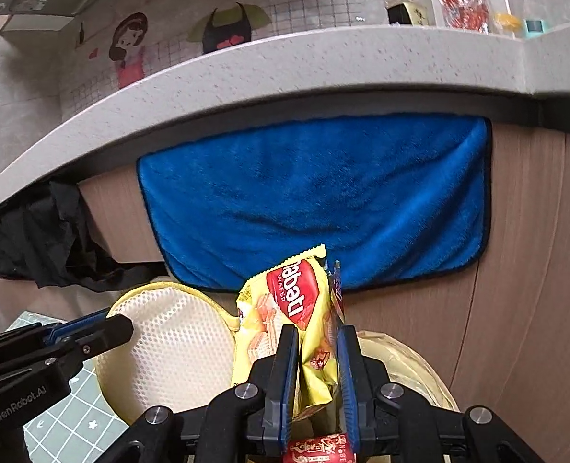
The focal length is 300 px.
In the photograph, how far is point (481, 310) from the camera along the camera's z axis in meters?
0.277

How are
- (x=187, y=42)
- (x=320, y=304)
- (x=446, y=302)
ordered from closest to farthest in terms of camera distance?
1. (x=320, y=304)
2. (x=446, y=302)
3. (x=187, y=42)

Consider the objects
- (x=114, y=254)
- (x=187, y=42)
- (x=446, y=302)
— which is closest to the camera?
(x=446, y=302)

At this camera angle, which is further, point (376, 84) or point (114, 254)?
point (114, 254)

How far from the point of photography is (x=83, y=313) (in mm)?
451

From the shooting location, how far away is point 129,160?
0.308 m

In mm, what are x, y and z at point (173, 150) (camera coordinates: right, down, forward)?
(-116, -85, 284)

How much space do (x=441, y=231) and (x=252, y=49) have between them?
236 mm

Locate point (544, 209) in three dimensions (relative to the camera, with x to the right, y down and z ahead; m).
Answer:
(0.232, -0.027, 0.190)

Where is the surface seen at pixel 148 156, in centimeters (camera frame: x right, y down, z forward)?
(-15.1, -8.5, 29.3)

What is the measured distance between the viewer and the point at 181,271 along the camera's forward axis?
33.1 centimetres

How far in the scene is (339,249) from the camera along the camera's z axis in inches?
11.06

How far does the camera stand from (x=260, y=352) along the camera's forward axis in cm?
13.6

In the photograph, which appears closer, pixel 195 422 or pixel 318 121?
pixel 195 422

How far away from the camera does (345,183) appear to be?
25.5cm

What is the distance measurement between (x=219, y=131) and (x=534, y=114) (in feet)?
0.996

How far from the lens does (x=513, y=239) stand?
0.236 m

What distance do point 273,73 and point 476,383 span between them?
45.8 cm

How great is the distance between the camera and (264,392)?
0.261 feet

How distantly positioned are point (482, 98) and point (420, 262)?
0.564 feet

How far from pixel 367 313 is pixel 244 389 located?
0.258 metres

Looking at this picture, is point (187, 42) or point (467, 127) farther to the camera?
point (187, 42)

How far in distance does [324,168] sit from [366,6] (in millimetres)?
703
